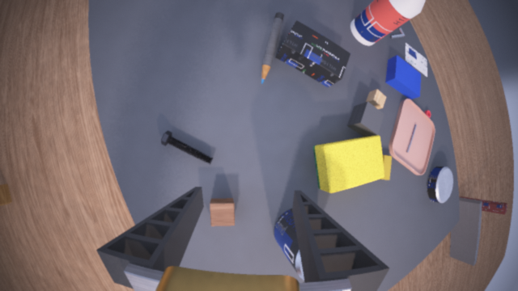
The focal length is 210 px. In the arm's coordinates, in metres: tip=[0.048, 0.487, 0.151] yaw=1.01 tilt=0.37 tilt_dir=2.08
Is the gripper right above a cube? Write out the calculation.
Cube: pixel (222, 212)
Spot straight below the gripper: (235, 176)
Offset right in the image ≈ -0.018 m
Offset up in the image ≈ -0.044 m
Image right, in the arm's axes = (cos(yaw), sin(yaw)) = (cos(1.01), sin(1.01)) = (0.532, 0.847)
Image up, in the arm's axes = (-sin(yaw), cos(yaw)) = (-0.847, 0.532)
Move = offset right * image right + offset up * image up = -0.018 * (0.532, 0.847) + (-0.044) * (-0.847, 0.532) = (0.028, -0.039) m
New position = tip + move = (0.048, 0.487) + (0.028, -0.039) = (0.076, 0.448) m
Distance to move = sqrt(0.028^2 + (-0.039)^2) = 0.048 m
Lined up (within 0.02 m)? 0.048 >= 0.02, so no
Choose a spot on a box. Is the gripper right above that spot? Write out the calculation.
Box: pixel (313, 55)
Spot straight below the gripper: (235, 176)
Offset right in the image ≈ 0.102 m
Offset up in the image ≈ 0.178 m
Image right, in the arm's axes = (cos(yaw), sin(yaw)) = (cos(1.01), sin(1.01)) = (0.532, 0.847)
Image up, in the arm's axes = (-sin(yaw), cos(yaw)) = (-0.847, 0.532)
Move = offset right * image right + offset up * image up = 0.102 * (0.532, 0.847) + 0.178 * (-0.847, 0.532) = (-0.097, 0.181) m
New position = tip + move = (0.048, 0.487) + (-0.097, 0.181) = (-0.049, 0.668) m
Distance to move = sqrt((-0.097)^2 + 0.181^2) = 0.205 m
Lined up (within 0.02 m)? 0.205 >= 0.02, so no
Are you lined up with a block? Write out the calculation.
Block: pixel (366, 120)
Spot straight below the gripper: (235, 176)
Offset right in the image ≈ 0.196 m
Offset up in the image ≈ 0.091 m
Image right, in the arm's axes = (cos(yaw), sin(yaw)) = (cos(1.01), sin(1.01)) = (0.532, 0.847)
Image up, in the arm's axes = (-sin(yaw), cos(yaw)) = (-0.847, 0.532)
Move = offset right * image right + offset up * image up = 0.196 * (0.532, 0.847) + 0.091 * (-0.847, 0.532) = (0.027, 0.214) m
New position = tip + move = (0.048, 0.487) + (0.027, 0.214) = (0.075, 0.701) m
Distance to move = sqrt(0.027^2 + 0.214^2) = 0.216 m
Lined up (within 0.02 m)? 0.216 >= 0.02, so no
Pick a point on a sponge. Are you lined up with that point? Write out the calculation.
Sponge: pixel (348, 163)
Spot straight below the gripper: (235, 176)
Offset right in the image ≈ 0.160 m
Offset up in the image ≈ 0.023 m
Image right, in the arm's axes = (cos(yaw), sin(yaw)) = (cos(1.01), sin(1.01)) = (0.532, 0.847)
Image up, in the arm's axes = (-sin(yaw), cos(yaw)) = (-0.847, 0.532)
Move = offset right * image right + offset up * image up = 0.160 * (0.532, 0.847) + 0.023 * (-0.847, 0.532) = (0.066, 0.148) m
New position = tip + move = (0.048, 0.487) + (0.066, 0.148) = (0.114, 0.635) m
Distance to move = sqrt(0.066^2 + 0.148^2) = 0.162 m
Lined up (within 0.02 m)? 0.162 >= 0.02, so no
